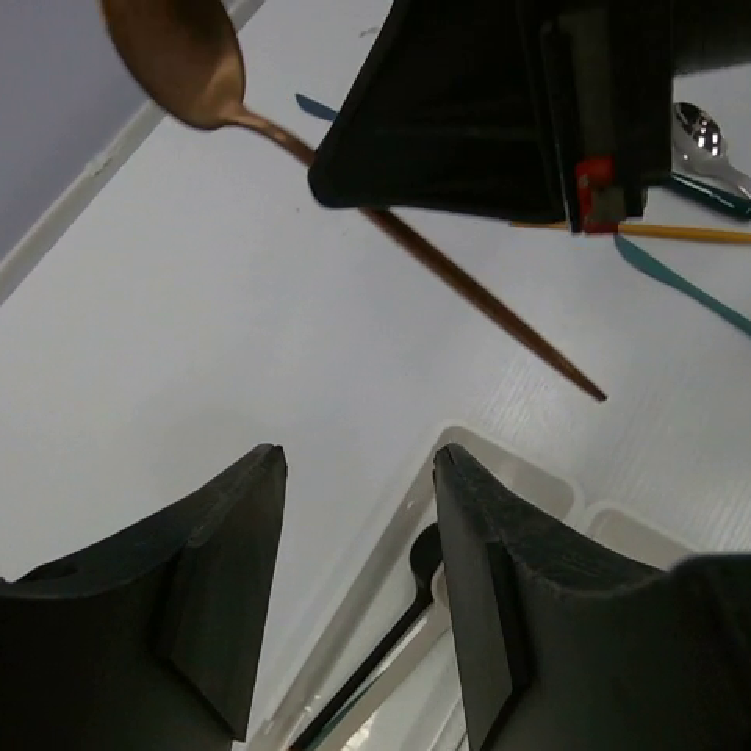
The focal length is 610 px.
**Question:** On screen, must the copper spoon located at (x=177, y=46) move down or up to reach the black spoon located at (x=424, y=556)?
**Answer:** down

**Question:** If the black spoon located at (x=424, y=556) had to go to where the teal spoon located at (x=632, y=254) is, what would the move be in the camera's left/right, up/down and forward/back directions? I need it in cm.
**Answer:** right by 16.5 cm, up by 20.1 cm, forward by 9.7 cm

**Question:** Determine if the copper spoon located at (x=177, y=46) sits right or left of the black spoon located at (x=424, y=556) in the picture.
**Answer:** left

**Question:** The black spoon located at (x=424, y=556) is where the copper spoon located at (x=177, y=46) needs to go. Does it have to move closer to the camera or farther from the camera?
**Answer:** farther

